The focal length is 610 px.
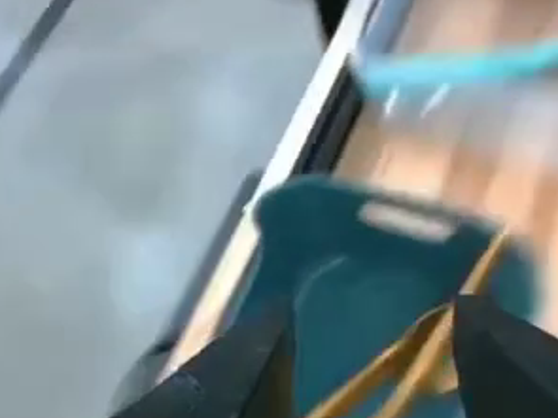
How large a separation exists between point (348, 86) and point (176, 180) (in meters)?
1.111

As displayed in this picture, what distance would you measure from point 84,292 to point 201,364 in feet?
4.601

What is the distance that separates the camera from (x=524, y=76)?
0.347 meters

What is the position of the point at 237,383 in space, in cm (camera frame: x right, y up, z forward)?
(-0.5, -2.0, 7.1)

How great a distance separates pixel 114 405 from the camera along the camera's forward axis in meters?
1.269

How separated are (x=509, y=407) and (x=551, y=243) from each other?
0.936ft

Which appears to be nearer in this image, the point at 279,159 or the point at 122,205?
the point at 279,159

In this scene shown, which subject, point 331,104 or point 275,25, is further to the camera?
point 275,25

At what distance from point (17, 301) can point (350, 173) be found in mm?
1255

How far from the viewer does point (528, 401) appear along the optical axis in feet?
0.243

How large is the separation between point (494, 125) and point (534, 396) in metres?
0.328

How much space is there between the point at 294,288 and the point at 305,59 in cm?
124.8

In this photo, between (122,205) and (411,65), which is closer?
(411,65)

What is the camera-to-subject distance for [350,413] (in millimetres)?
316

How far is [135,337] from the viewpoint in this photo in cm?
132.0

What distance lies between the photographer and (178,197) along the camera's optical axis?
1445mm

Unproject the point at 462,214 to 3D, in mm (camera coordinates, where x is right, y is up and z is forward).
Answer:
(85, -3, 278)

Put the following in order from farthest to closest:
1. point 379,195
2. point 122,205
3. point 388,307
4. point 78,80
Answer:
point 78,80, point 122,205, point 388,307, point 379,195

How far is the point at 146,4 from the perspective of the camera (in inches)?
68.91

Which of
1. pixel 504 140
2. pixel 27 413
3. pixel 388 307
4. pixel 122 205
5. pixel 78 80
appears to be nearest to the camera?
pixel 388 307

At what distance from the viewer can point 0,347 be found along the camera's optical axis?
1.400 meters

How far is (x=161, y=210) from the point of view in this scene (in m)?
1.442

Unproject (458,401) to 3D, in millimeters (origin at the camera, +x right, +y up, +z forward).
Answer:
(93, -100, 309)
